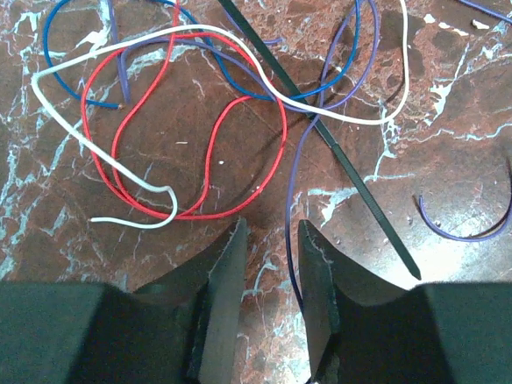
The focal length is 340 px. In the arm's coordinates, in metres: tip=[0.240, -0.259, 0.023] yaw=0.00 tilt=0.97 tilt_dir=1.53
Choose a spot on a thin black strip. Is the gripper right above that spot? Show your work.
Thin black strip: at (288, 83)
Going straight down, the gripper lands at: (257, 223)
Gap right in the picture ≈ 0.017 m
Gap up in the picture ≈ 0.076 m
Picture right, in the arm's axes = (cos(yaw), sin(yaw)) = (cos(0.00), sin(0.00)) = (1.000, 0.000)
Picture up, in the arm's axes = (-sin(yaw), cos(yaw)) = (0.000, 1.000)
Move = gap right * picture right + gap up * picture up = 0.017 * (1.000, 0.000) + 0.076 * (0.000, 1.000) = (0.017, 0.076) m
Goal = tip + move = (0.240, -0.259) + (0.017, 0.076) = (0.257, -0.183) m
Distance to move = sqrt(0.017^2 + 0.076^2) = 0.078 m
Lined up (within 0.02 m)? 0.078 >= 0.02, so no
